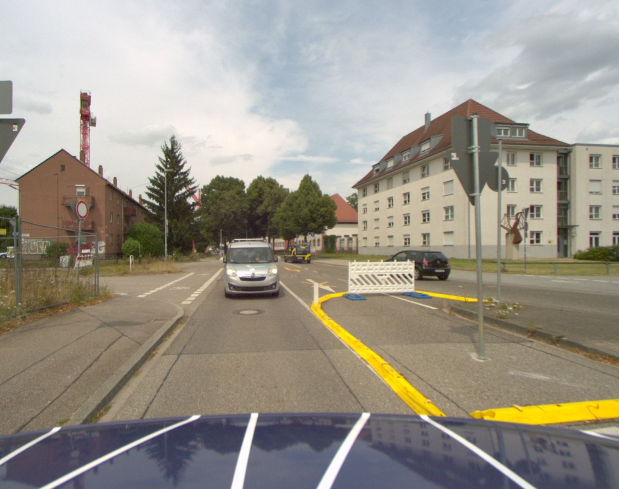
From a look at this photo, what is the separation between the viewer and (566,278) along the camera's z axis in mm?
18900

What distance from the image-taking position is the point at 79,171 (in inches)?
1350

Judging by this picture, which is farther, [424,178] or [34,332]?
[424,178]

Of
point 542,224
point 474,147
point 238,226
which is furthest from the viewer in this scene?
point 238,226

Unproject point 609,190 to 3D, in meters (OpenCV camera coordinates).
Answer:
(31.16, -5.66, 41.19)

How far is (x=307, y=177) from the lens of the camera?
44.2 metres

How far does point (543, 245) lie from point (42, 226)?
54239 millimetres

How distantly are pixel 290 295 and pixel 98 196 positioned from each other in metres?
34.2

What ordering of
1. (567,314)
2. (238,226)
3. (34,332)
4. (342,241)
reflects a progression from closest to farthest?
(34,332), (567,314), (238,226), (342,241)

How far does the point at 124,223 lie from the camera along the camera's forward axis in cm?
4314

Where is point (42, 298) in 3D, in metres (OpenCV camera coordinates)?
(-5.65, 1.15, 6.10)

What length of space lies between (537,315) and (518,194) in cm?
3436

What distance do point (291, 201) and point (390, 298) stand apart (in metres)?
33.9

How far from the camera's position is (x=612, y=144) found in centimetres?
4143

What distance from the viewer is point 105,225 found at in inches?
1386

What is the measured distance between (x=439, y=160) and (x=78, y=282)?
38517 millimetres

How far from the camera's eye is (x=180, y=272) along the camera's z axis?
69.1 feet

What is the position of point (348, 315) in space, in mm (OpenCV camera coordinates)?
(867, 1727, 8275)

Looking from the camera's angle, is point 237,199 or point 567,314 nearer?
point 567,314

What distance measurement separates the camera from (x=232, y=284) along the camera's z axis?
956 cm

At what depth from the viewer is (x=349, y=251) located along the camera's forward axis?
61376 millimetres

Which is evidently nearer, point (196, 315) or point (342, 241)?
point (196, 315)

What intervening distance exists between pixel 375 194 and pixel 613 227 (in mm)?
25671
